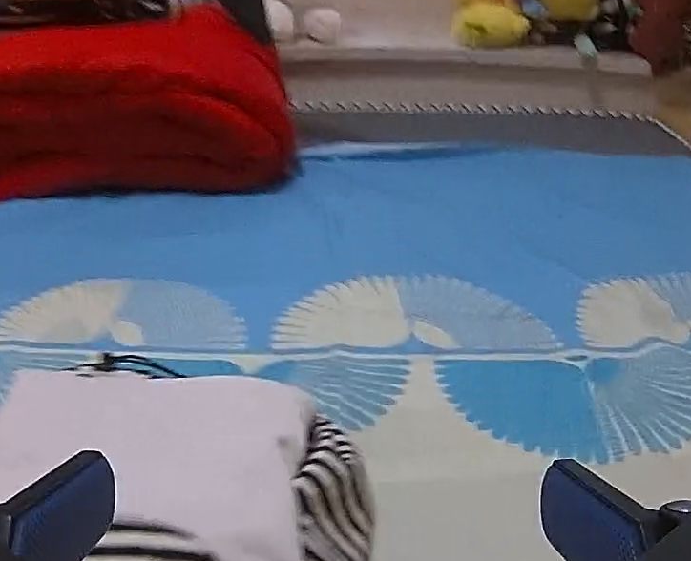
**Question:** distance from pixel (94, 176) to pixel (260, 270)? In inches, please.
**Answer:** 14.8 inches.

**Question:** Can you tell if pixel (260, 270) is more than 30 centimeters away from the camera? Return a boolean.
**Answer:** True

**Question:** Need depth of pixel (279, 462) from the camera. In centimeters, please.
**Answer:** 39.5 centimeters.

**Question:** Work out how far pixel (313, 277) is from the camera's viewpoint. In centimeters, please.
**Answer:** 79.1 centimeters.

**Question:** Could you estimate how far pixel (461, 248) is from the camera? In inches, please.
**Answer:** 33.7 inches.

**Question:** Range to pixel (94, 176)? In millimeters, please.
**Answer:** 1020 millimeters.

